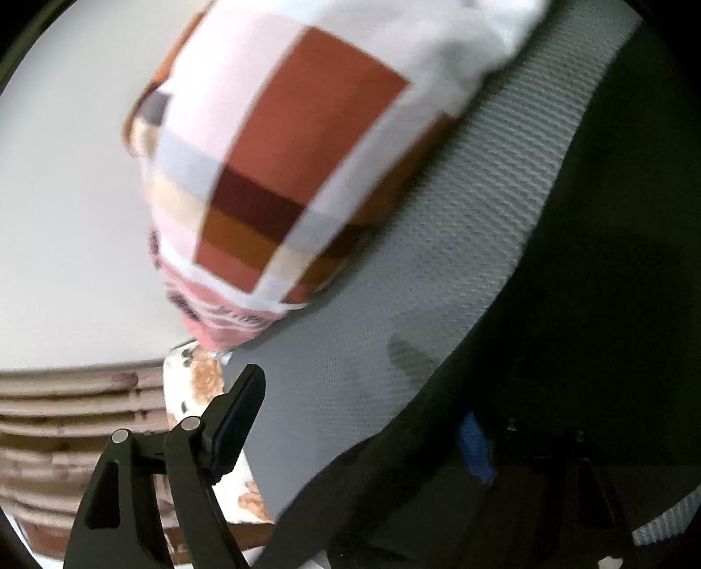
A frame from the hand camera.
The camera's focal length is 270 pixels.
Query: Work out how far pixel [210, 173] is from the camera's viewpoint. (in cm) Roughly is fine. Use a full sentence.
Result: In this image, the depth of pixel [210, 173] is roughly 12 cm.
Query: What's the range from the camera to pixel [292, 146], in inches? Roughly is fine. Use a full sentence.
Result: The camera is separated from pixel [292, 146] by 4 in.
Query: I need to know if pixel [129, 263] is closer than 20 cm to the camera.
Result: No.
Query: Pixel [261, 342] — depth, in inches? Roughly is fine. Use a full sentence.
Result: Seen from the camera, pixel [261, 342] lies at a depth of 14 in.
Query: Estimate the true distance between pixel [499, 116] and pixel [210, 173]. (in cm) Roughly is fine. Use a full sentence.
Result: Between pixel [499, 116] and pixel [210, 173], the distance is 16 cm.
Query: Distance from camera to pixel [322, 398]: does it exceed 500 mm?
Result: No.
